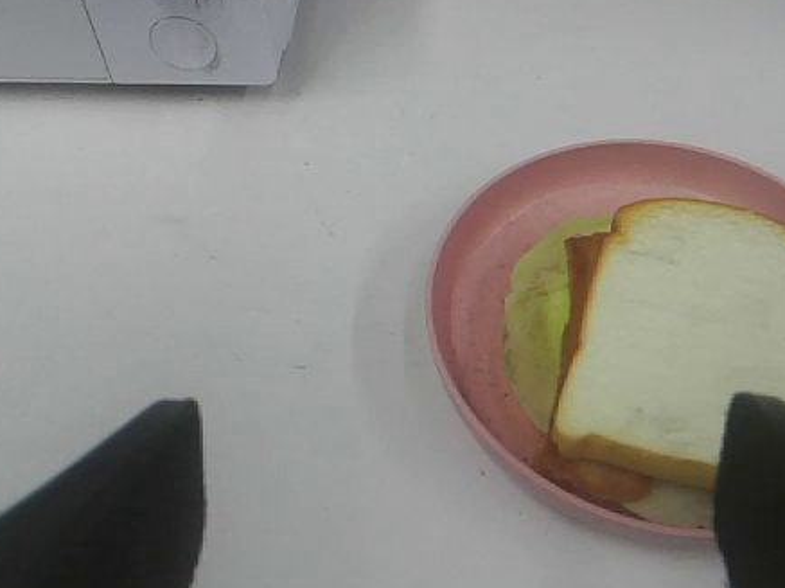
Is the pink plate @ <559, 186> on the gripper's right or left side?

right

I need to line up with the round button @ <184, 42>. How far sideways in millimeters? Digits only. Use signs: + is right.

-142

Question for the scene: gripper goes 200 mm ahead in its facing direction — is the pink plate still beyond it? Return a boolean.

True

